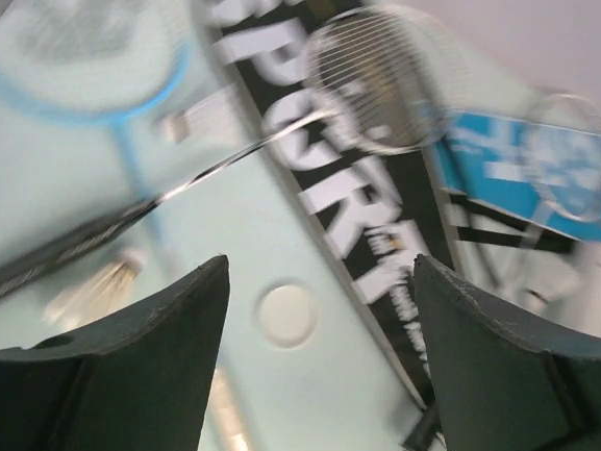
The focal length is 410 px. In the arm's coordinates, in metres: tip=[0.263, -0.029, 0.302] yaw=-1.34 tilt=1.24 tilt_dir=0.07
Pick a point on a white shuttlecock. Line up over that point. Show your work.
White shuttlecock: pixel (101, 295)
Where the gripper would land: (205, 323)
Offset right in the picture ~ -0.093 m
Offset up in the picture ~ 0.021 m
Picture right, in the arm's axes = (cos(yaw), sin(yaw)) = (cos(-1.34), sin(-1.34)) = (0.229, -0.973)
Picture up, in the arm's axes = (-sin(yaw), cos(yaw)) = (0.973, 0.229)
Move = offset right * picture right + offset up * picture up = -0.093 * (0.229, -0.973) + 0.021 * (0.973, 0.229) = (-0.001, 0.095) m
Goal = tip + move = (0.263, -0.029) + (-0.001, 0.095) = (0.262, 0.066) m
Length of the move = sqrt((-0.001)**2 + 0.095**2) = 0.095 m
Already lined up (within 0.02 m)? 0.095 >= 0.02, so no
